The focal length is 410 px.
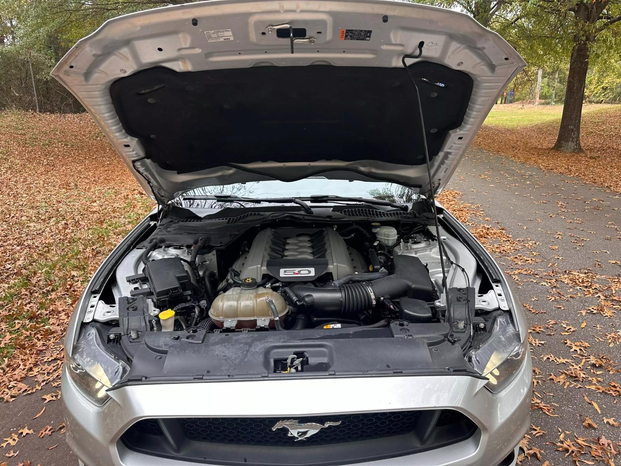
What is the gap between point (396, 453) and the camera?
1.61 meters

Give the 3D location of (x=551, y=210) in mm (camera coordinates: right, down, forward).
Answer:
(4294, -407, 7355)

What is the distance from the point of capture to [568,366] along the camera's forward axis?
3.22m

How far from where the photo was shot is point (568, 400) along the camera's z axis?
2875 millimetres

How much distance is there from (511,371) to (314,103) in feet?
5.83

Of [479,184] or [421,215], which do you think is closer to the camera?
[421,215]

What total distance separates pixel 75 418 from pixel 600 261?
18.8 feet

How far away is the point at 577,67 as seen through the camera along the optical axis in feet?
37.5

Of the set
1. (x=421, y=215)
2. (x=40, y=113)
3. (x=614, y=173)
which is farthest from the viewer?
(x=40, y=113)

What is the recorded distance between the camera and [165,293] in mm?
2234

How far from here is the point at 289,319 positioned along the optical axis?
2.38 meters

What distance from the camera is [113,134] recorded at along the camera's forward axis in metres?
2.49

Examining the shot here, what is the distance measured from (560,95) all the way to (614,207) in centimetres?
3281

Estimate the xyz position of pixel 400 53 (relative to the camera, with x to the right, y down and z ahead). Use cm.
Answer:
(44, -88, 202)

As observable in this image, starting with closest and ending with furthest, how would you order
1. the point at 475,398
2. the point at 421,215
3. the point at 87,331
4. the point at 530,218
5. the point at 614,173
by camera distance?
the point at 475,398 < the point at 87,331 < the point at 421,215 < the point at 530,218 < the point at 614,173

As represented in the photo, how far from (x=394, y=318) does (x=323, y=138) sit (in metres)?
1.31

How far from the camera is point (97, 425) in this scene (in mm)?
1617

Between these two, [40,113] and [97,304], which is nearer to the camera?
[97,304]

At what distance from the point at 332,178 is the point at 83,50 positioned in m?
2.00

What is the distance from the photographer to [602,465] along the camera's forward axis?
2.38 meters

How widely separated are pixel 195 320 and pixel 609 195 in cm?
880

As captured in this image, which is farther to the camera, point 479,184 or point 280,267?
point 479,184

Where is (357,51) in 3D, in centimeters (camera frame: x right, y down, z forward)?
(23, -89, 202)
